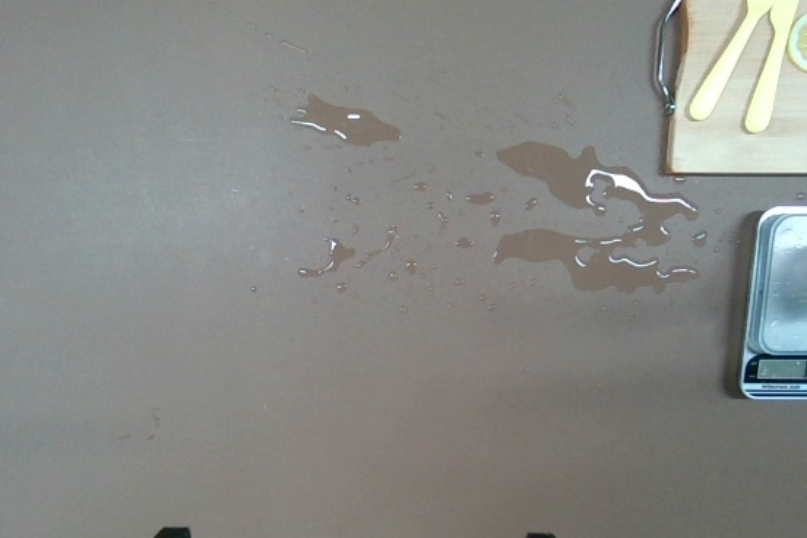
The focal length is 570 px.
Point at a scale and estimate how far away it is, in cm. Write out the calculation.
Position in the image: (801, 332)
Opposite edges: (798, 208), (798, 398)
Size in pixels = 398 − 208 = 190 px
Real size ≈ 20.2 cm
Depth = focal length × real size / size in pixels = 570 × 20.2 / 190 = 60.6 cm
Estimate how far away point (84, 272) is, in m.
0.618
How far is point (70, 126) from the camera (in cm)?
58.9
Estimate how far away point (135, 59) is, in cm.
57.5
